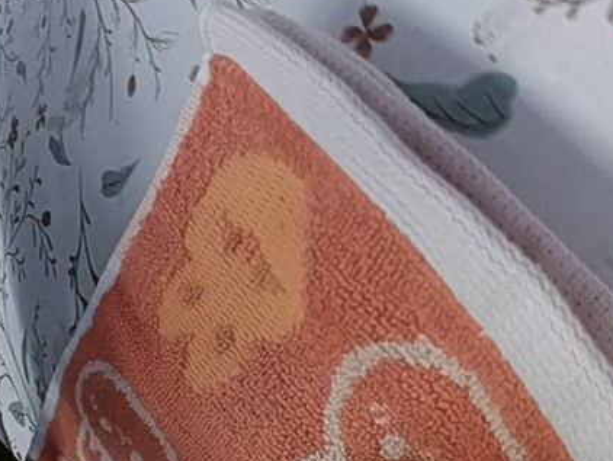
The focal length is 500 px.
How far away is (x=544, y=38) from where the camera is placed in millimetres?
80

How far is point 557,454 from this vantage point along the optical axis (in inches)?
2.34

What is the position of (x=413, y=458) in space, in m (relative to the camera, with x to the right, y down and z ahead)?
(0.018, 0.040, 0.078)

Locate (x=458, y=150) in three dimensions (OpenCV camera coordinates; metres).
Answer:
(0.026, -0.014, 0.082)

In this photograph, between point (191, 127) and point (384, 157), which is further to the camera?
point (191, 127)

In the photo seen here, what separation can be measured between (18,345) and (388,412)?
231 mm

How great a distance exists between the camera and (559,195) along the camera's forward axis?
7.8cm

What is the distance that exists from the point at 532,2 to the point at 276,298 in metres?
0.077

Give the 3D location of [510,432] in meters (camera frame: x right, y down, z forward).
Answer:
(0.030, 0.030, 0.065)

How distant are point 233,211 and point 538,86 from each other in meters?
0.066

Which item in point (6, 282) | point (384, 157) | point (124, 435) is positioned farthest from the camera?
point (6, 282)

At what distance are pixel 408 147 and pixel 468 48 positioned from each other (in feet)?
0.095

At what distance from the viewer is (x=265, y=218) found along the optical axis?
9.9cm

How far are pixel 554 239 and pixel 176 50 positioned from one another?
0.412 ft

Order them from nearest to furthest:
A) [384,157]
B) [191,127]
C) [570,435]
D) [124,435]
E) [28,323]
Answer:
[570,435], [384,157], [191,127], [124,435], [28,323]

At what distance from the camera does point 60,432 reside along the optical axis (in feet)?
0.562

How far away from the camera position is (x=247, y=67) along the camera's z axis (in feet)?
0.322

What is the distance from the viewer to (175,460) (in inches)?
4.79

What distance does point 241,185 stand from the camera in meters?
0.103

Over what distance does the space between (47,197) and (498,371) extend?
8.17 inches

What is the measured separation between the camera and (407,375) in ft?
0.257

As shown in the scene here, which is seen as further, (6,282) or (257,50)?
(6,282)

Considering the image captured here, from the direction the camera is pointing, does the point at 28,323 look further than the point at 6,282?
No
